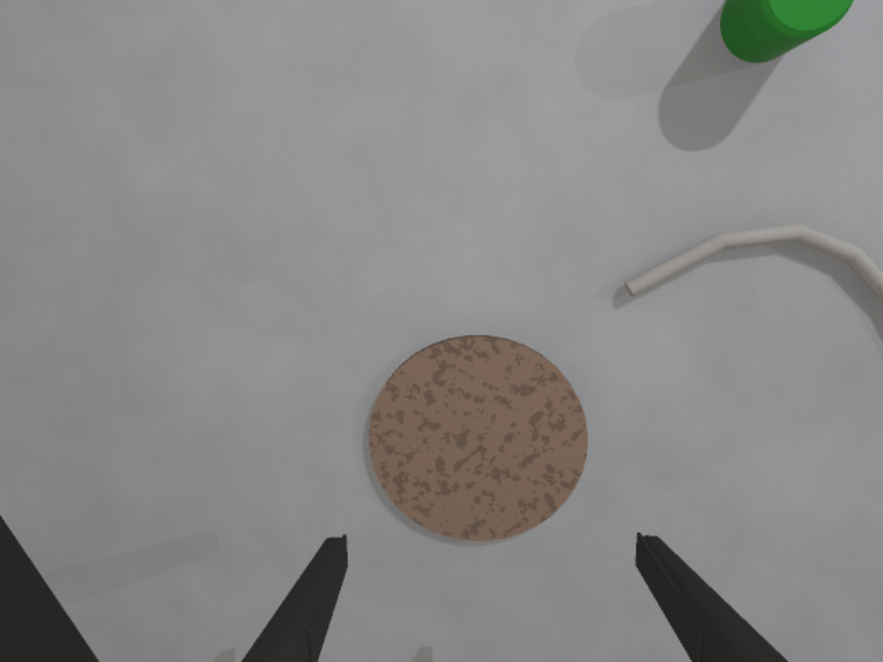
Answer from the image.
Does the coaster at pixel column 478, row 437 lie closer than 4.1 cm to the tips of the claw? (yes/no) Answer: no
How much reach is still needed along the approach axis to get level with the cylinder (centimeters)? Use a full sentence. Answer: The cylinder lies ahead of the gripper tips, along the gripper axis, by 4.3 cm.
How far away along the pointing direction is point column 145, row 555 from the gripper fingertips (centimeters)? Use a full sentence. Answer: Projected onto the approach axis, the distance from the fingertips to point column 145, row 555 comes to 8.6 cm.
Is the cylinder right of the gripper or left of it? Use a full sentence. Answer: In this image, the cylinder sits on the gripper's right.
